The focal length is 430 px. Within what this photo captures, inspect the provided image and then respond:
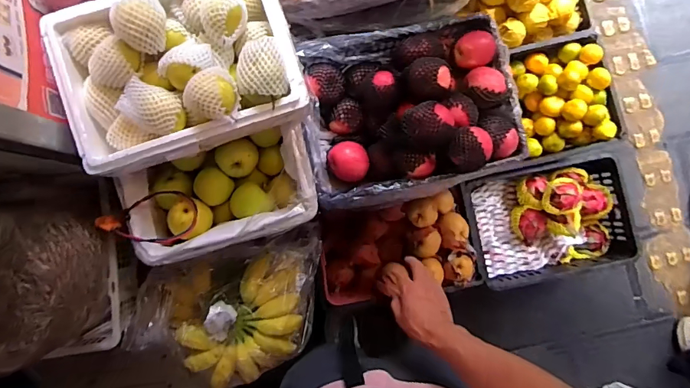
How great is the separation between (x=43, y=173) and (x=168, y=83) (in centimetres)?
32.7

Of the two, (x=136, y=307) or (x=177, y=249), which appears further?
(x=136, y=307)

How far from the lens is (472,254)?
125.8 cm

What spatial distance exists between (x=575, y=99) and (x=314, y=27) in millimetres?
798

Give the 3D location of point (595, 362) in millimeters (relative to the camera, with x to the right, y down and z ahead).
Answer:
(910, 610, 1613)

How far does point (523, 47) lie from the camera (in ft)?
4.366

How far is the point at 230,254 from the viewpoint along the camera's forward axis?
0.933 metres

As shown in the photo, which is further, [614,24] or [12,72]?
[614,24]

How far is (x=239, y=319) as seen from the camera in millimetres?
907

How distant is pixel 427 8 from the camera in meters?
1.058

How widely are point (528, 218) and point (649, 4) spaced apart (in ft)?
3.408

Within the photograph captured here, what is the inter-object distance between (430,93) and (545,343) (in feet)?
4.075

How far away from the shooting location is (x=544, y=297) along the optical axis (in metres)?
1.655

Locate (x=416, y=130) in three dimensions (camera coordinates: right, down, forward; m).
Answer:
(0.146, -0.130, 0.868)

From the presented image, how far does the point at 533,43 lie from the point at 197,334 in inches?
49.52

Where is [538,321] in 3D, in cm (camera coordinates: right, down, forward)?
(74.0, 48.6, 168.2)

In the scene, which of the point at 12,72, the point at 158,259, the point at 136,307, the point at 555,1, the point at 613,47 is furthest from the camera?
the point at 613,47

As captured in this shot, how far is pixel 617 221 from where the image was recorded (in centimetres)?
135.8

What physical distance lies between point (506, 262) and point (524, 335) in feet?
1.627

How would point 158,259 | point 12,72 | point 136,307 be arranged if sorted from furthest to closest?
1. point 136,307
2. point 158,259
3. point 12,72

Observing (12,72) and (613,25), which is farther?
(613,25)

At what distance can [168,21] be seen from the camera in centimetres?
71.4

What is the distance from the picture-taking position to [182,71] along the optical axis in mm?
697
